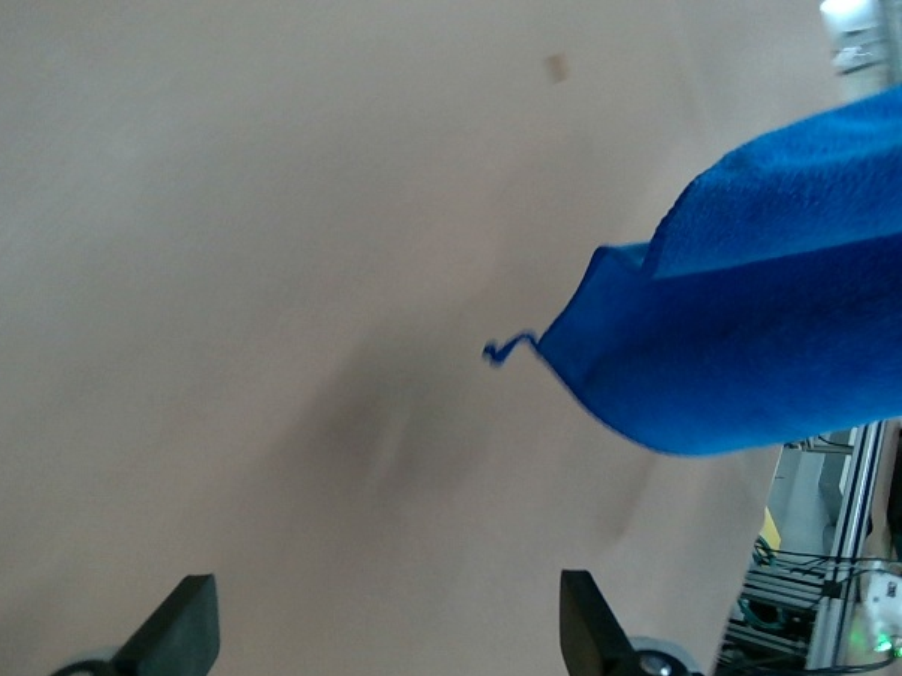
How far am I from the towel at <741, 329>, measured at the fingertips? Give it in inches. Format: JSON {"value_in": 6.7}
